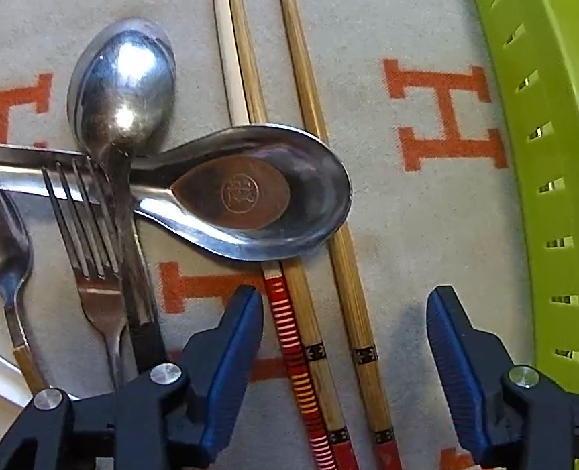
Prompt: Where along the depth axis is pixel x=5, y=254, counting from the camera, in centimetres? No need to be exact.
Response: Close to 12 centimetres.

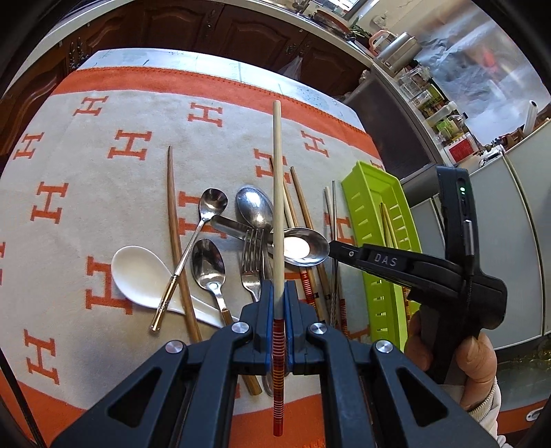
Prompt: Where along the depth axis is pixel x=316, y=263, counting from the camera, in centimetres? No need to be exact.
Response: Close to 21 centimetres.

